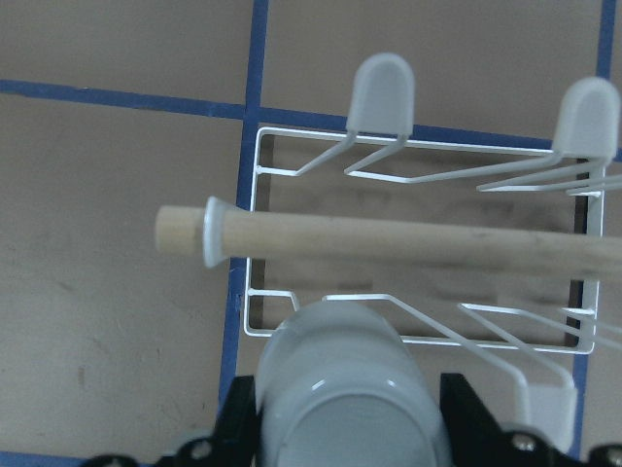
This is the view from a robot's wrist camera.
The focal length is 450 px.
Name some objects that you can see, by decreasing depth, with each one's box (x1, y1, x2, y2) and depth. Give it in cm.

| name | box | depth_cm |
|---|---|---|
| white wire rack | [243, 126, 605, 354] | 29.8 |
| wooden dowel | [221, 209, 622, 281] | 12.0 |

